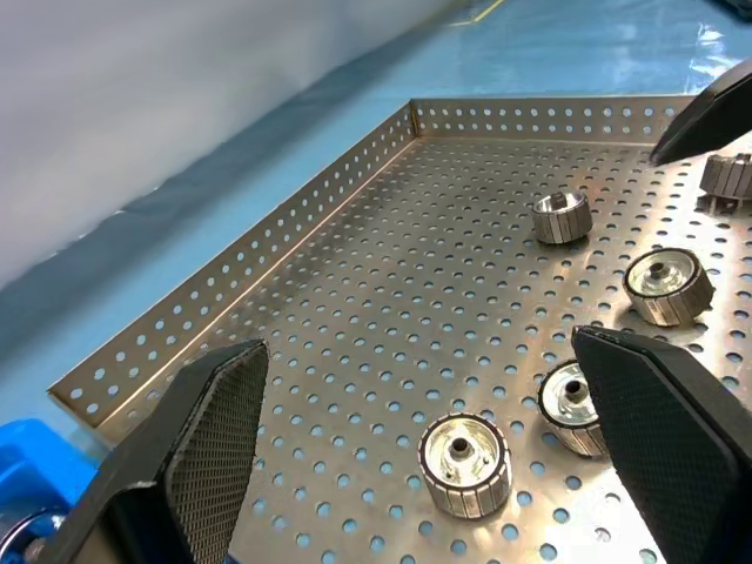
Looking at the picture, what's the actual width of the metal roller at (463,451)?
=> 3.5 cm
